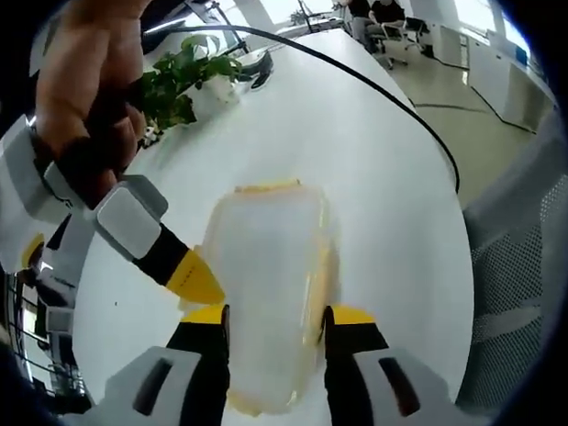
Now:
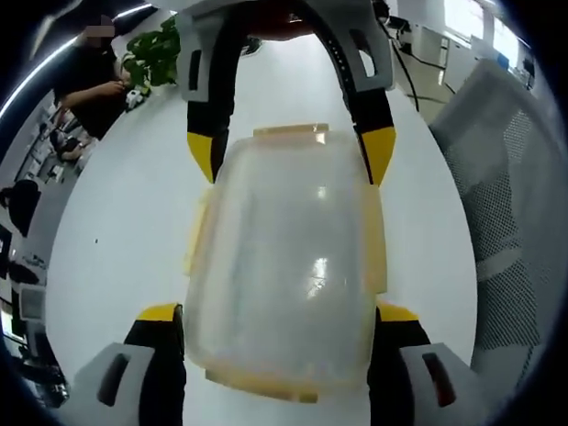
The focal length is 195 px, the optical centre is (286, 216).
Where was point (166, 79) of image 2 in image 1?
[172, 124]
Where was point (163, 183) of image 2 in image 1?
hidden
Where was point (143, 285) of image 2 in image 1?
hidden
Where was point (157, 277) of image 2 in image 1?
hidden
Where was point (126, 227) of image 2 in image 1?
[140, 300]
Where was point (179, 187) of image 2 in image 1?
hidden
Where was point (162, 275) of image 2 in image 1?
hidden
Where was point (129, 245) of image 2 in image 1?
[144, 320]
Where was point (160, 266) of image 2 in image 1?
hidden
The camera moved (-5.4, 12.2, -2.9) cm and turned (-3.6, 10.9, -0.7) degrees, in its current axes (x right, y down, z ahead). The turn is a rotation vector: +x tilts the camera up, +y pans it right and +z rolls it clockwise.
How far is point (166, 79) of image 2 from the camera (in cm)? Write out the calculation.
In image 1: (172, 124)
Lens distortion: too large to triangulate
Depth by eye ≈ 43.2 cm
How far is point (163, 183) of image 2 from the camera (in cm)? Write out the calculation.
In image 1: hidden, so can't triangulate
Depth by eye ≈ 26.4 cm
